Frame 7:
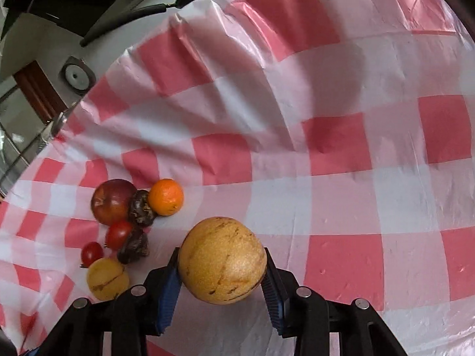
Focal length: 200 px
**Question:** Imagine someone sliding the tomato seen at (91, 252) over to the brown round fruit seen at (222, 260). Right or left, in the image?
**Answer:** right

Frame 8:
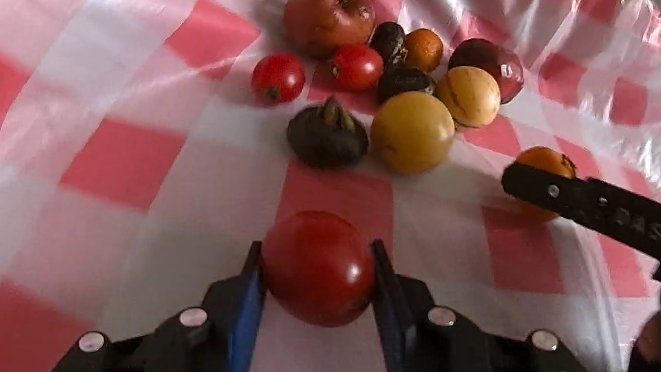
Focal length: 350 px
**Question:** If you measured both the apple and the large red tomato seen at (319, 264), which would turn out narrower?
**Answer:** the large red tomato

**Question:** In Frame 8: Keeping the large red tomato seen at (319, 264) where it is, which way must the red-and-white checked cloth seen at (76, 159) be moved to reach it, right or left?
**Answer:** right

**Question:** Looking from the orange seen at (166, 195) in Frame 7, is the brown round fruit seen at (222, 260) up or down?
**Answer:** down

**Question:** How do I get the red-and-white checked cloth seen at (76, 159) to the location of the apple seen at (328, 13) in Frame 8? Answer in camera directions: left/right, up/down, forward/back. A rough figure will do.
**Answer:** 0.13 metres to the right, then 0.10 metres up, then 0.07 metres forward

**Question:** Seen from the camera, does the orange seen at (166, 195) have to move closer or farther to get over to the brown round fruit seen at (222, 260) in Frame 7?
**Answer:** closer

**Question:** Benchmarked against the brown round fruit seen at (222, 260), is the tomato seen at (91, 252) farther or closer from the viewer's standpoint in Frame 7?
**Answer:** farther

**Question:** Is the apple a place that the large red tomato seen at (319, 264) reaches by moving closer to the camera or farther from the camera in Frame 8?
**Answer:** farther

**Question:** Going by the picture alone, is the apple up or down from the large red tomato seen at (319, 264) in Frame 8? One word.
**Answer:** up

